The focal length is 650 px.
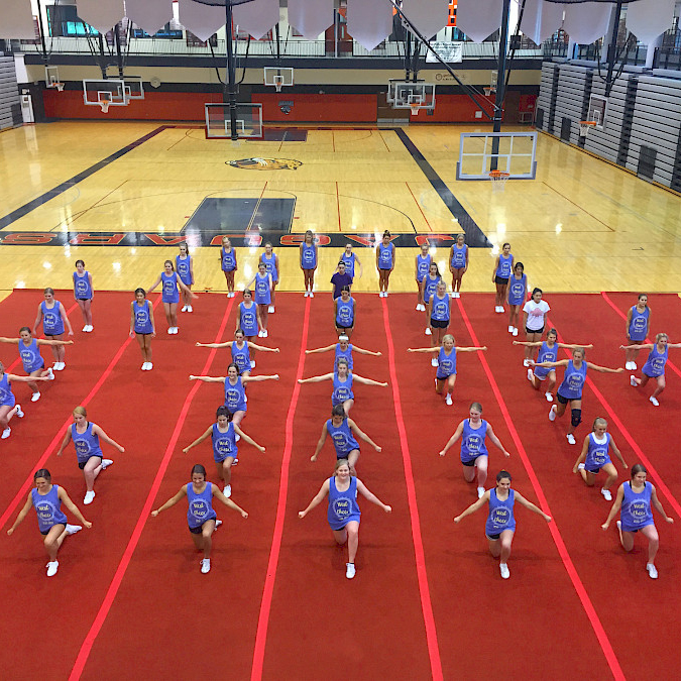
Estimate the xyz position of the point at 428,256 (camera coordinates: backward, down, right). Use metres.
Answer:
(-12.52, -1.60, 1.68)

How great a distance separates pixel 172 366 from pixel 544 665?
7.31 m

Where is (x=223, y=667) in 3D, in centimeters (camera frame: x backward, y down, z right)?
(-546, 273, -98)

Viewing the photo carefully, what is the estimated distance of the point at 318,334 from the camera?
12109 millimetres

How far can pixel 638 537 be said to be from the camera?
701 centimetres

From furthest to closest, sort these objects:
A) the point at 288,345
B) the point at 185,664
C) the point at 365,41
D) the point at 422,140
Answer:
the point at 422,140, the point at 365,41, the point at 288,345, the point at 185,664

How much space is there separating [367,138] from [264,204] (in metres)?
16.3

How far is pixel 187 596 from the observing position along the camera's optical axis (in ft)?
20.3

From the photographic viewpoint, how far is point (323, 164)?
94.3ft

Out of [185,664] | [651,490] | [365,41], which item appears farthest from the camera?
[365,41]

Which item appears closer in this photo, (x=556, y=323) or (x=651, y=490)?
(x=651, y=490)

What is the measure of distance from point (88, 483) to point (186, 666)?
2813mm

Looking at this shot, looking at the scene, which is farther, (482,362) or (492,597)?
(482,362)

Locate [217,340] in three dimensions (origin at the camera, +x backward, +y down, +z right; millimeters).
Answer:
(-11789, 0, -2217)

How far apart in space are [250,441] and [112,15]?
1417cm

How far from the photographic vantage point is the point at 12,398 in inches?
345

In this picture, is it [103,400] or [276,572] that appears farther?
[103,400]

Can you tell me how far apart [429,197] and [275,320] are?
12165 millimetres

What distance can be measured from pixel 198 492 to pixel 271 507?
125 cm

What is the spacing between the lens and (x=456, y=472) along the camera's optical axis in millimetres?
8117

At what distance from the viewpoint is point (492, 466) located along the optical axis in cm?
823

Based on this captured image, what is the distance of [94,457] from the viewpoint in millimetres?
7590

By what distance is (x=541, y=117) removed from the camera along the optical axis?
3819 centimetres
